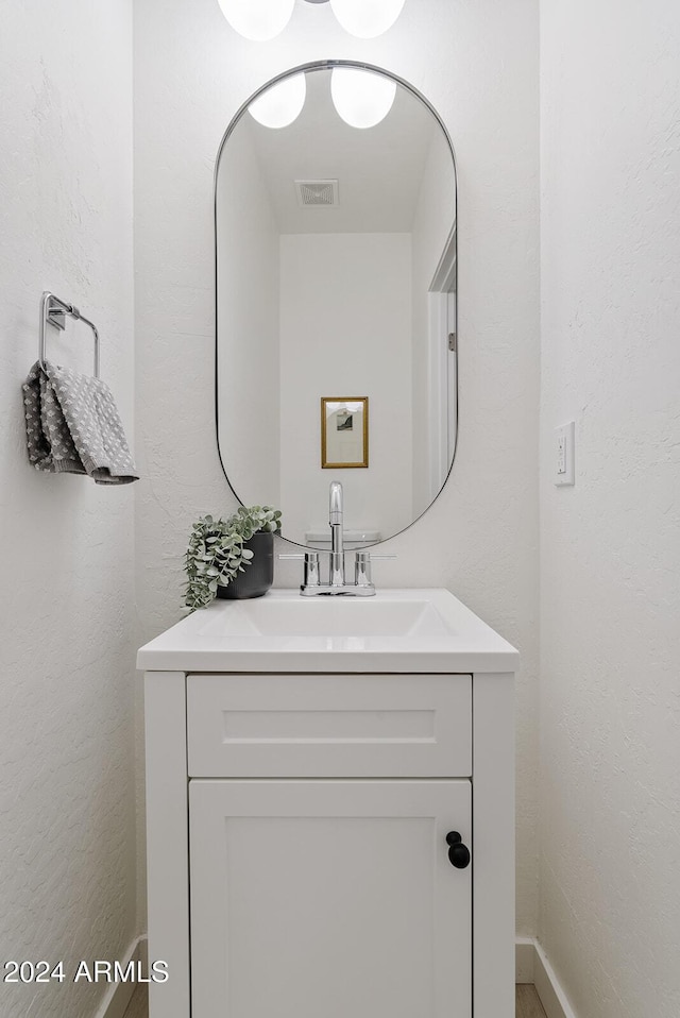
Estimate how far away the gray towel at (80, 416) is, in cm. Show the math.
Opposite edges: (95, 378), (96, 483)
Real span ≈ 15.8 cm
Span in the image = √((96 − 95)² + (483 − 378)²) = 105 px
Focal length ≈ 630 px
Distance = focal length × real span / span in the image = 630 × 15.8 / 105 = 94.8 cm
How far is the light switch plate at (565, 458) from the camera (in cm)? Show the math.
Opposite edges: (565, 424), (565, 487)
Real span ≈ 12.5 cm
Span in the image = 487 − 424 = 63 px
Distance = focal length × real span / span in the image = 630 × 12.5 / 63 = 125.0 cm
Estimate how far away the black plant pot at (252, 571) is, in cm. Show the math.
Opposite edges: (272, 533), (234, 600)
Real span ≈ 15.7 cm
Span in the image = √((272 − 234)² + (600 − 533)²) = 77 px
Distance = focal length × real span / span in the image = 630 × 15.7 / 77 = 128.5 cm
